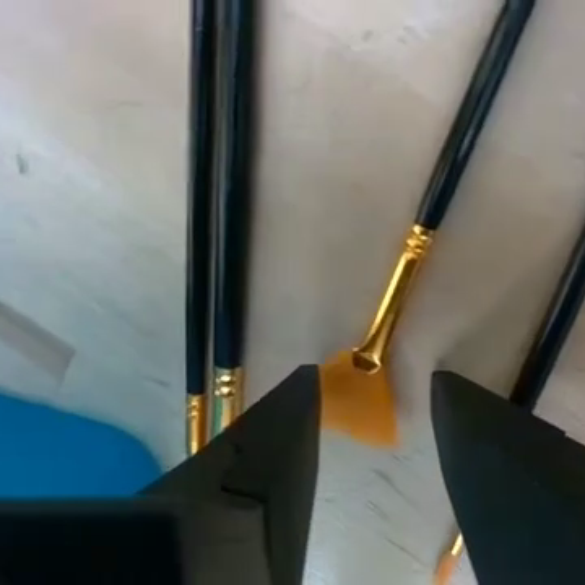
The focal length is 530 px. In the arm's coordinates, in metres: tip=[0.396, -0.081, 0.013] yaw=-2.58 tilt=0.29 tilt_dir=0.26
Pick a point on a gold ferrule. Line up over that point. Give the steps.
Gold ferrule: pixel (369, 355)
Where the gripper would land: (378, 388)
Gap right in the image ~ -0.002 m
Gap up in the image ~ 0.008 m
Image right, in the arm's axes = (cos(yaw), sin(yaw)) = (cos(-2.58), sin(-2.58)) = (-0.846, -0.533)
Image up, in the arm's axes = (-sin(yaw), cos(yaw)) = (0.533, -0.846)
Move = gap right * image right + gap up * image up = -0.002 * (-0.846, -0.533) + 0.008 * (0.533, -0.846) = (0.006, -0.006) m
New position = tip + move = (0.396, -0.081) + (0.006, -0.006) = (0.402, -0.087) m
Distance to move = sqrt(0.006**2 + (-0.006)**2) = 0.008 m
Lined up before moving (within 0.02 m)? 0.008 < 0.02, so yes
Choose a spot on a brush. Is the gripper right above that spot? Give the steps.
Brush: pixel (359, 413)
Where the gripper would land: (378, 388)
Gap right in the image ~ -0.004 m
Gap up in the image ~ -0.006 m
Image right, in the arm's axes = (cos(yaw), sin(yaw)) = (cos(-2.58), sin(-2.58)) = (-0.846, -0.533)
Image up, in the arm's axes = (-sin(yaw), cos(yaw)) = (0.533, -0.846)
Move = gap right * image right + gap up * image up = -0.004 * (-0.846, -0.533) + (-0.006) * (0.533, -0.846) = (0.000, 0.007) m
New position = tip + move = (0.396, -0.081) + (0.000, 0.007) = (0.396, -0.074) m
Distance to move = sqrt(0.000**2 + 0.007**2) = 0.007 m
Lined up (within 0.02 m)? 0.007 < 0.02, so yes
